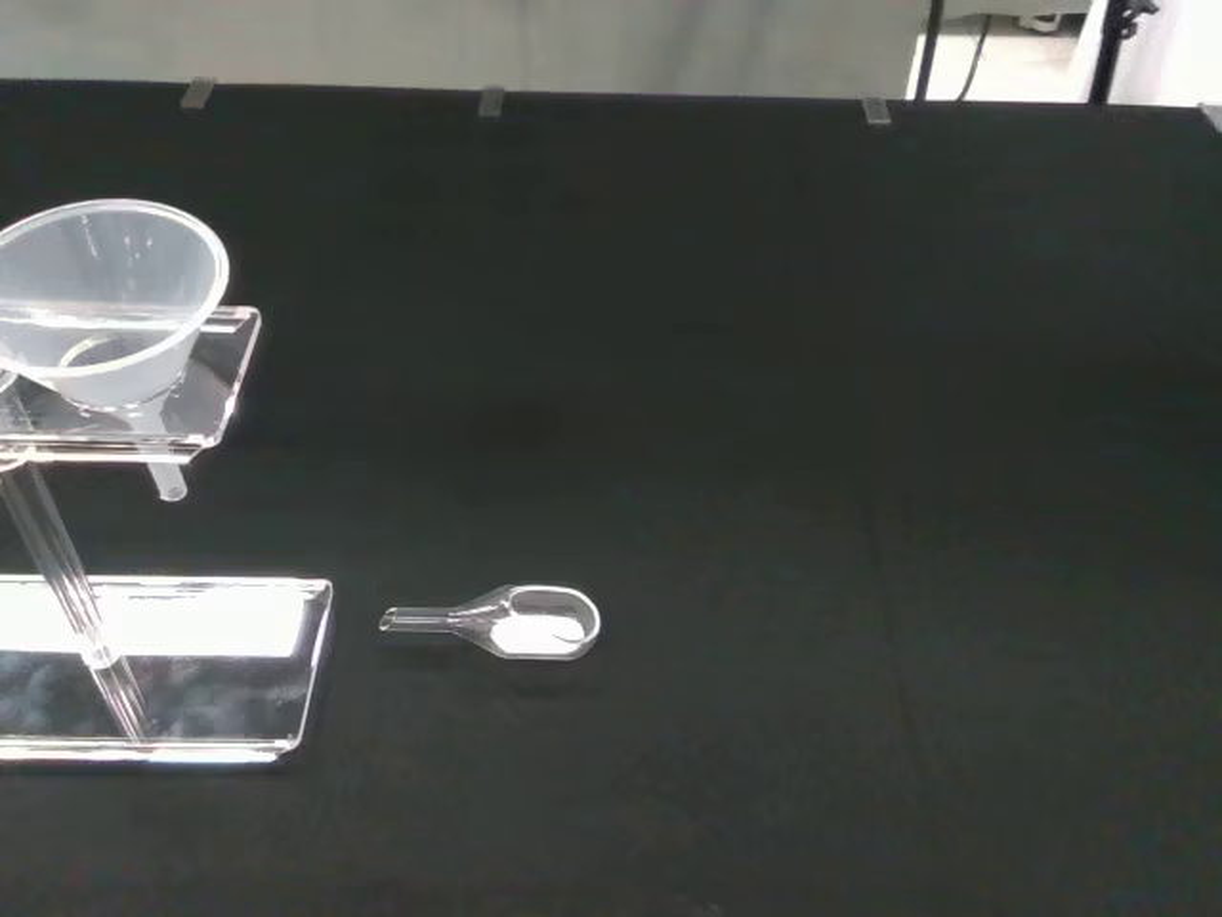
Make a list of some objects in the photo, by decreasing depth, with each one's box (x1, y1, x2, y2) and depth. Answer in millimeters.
clear plastic scoop: [380, 585, 600, 661], 574 mm
clear acrylic stand: [0, 308, 330, 764], 554 mm
clear plastic funnel: [0, 199, 229, 411], 450 mm

